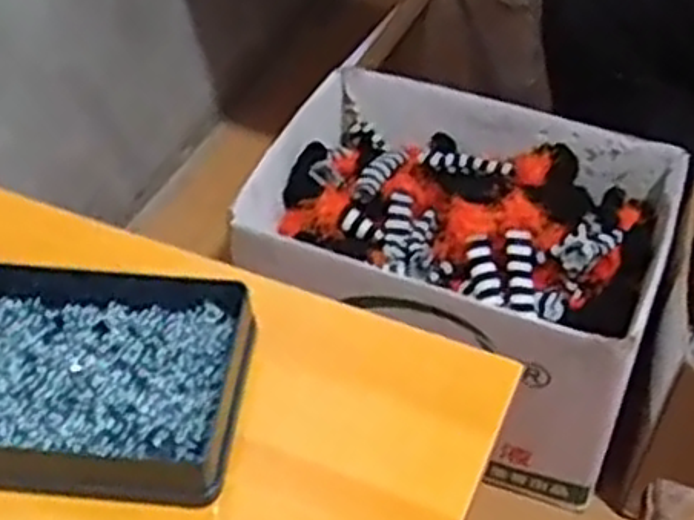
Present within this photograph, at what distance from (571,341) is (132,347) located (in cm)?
43.6

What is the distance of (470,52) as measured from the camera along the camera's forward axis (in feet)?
3.886

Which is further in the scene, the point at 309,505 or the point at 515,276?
the point at 515,276

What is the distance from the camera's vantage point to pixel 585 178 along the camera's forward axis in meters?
1.001

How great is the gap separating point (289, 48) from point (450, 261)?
0.955 m

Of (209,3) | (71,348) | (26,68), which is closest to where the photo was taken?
(71,348)

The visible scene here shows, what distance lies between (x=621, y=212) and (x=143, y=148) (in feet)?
1.966

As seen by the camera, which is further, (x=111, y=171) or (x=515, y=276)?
(x=111, y=171)

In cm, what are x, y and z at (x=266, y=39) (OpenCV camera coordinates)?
(-14.6, -40.0, 172.0)

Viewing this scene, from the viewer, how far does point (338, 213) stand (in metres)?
0.946

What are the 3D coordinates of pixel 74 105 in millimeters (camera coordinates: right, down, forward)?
(-302, -172, 1058)

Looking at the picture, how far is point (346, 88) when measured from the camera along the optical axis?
1058 mm

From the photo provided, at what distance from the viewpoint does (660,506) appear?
0.724 metres

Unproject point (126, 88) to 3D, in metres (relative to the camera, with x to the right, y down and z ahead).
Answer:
(-0.264, -0.206, 1.142)

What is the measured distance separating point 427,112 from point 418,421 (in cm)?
63.7

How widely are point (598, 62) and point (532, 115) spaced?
0.094m

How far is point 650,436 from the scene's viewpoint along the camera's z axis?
0.876 meters

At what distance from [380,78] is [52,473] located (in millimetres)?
700

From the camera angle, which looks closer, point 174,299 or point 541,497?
point 174,299

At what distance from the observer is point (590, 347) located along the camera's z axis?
0.790 m

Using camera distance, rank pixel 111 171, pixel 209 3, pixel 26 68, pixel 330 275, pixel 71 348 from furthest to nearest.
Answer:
1. pixel 209 3
2. pixel 111 171
3. pixel 26 68
4. pixel 330 275
5. pixel 71 348

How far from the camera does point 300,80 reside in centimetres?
178.7

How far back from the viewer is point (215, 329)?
472 millimetres
